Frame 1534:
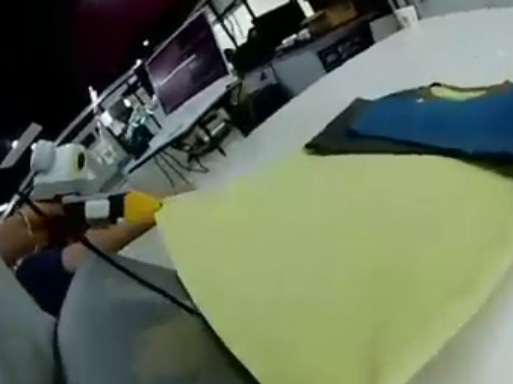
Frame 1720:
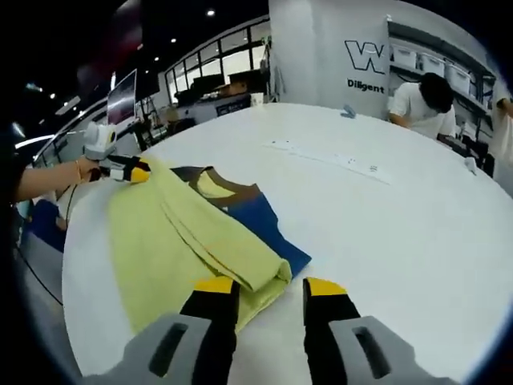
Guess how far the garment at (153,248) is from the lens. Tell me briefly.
Depth: 6.5 inches.
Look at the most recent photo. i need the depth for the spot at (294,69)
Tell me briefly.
Looks like 73.2 inches.
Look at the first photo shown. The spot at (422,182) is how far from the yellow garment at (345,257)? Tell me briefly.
approx 4.1 inches
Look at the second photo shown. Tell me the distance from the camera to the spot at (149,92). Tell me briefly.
Roughly 64.0 inches.
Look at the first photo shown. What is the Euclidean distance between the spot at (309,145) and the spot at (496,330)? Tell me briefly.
Roughly 14.2 inches in a straight line.
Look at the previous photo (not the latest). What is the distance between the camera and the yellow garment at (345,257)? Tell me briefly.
Estimated at 8.9 inches.
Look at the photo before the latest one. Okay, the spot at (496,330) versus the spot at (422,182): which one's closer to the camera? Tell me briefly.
That would be the spot at (496,330).
